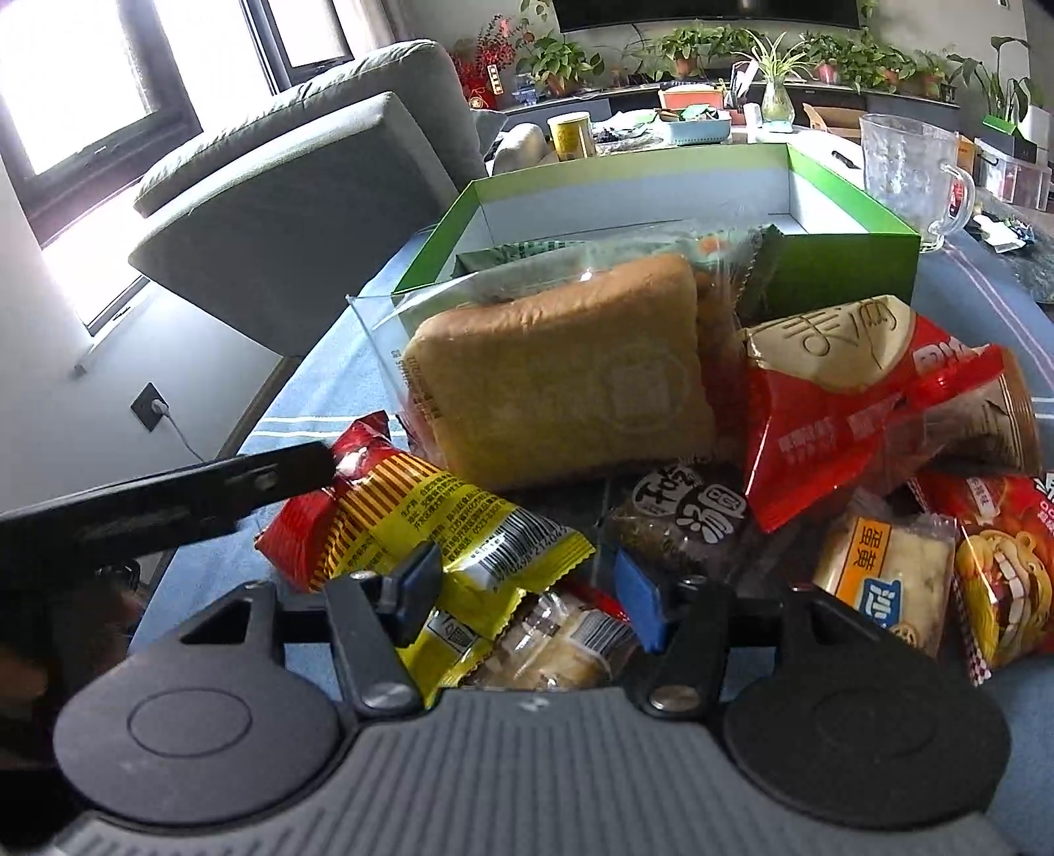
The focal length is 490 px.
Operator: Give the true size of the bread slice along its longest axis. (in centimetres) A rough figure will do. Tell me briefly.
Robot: Physically, the bread slice is about 10 centimetres in length.
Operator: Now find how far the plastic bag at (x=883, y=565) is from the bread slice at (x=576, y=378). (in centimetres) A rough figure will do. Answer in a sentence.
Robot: The distance of the bread slice at (x=576, y=378) from the plastic bag at (x=883, y=565) is about 11 centimetres.
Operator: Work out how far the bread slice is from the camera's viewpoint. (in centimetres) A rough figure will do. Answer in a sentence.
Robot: The z-distance from the camera to the bread slice is 16 centimetres.
